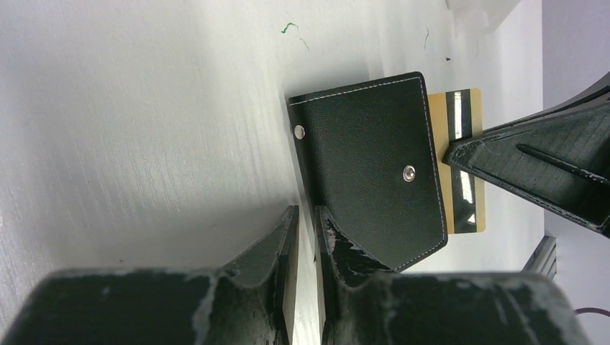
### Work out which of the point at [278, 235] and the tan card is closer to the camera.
point at [278, 235]

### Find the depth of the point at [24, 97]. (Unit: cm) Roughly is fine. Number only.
9

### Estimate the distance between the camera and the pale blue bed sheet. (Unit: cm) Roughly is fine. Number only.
can't see any pale blue bed sheet

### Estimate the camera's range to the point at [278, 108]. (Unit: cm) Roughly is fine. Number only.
14

